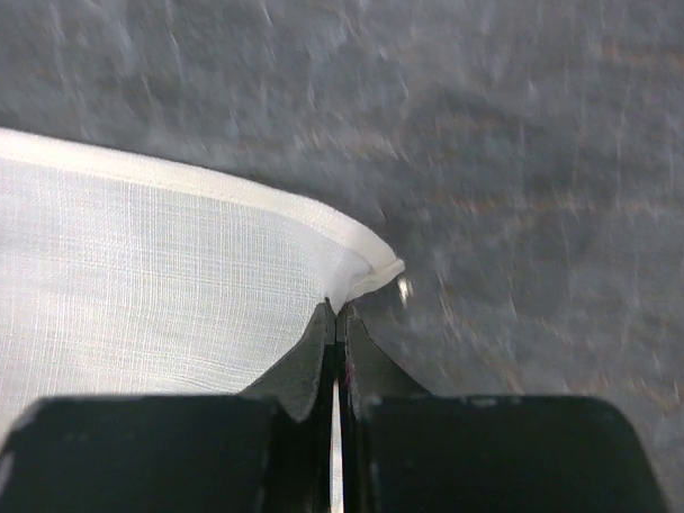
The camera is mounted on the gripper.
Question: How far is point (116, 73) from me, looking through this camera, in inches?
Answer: 5.4 inches.

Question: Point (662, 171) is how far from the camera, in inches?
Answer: 5.7 inches.

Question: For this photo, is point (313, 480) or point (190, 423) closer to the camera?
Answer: Point (190, 423).

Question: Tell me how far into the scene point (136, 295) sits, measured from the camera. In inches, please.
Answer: 6.1 inches.

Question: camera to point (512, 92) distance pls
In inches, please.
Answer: 5.5 inches.

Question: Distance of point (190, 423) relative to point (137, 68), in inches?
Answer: 5.4 inches.

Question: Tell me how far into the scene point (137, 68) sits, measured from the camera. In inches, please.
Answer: 5.4 inches.

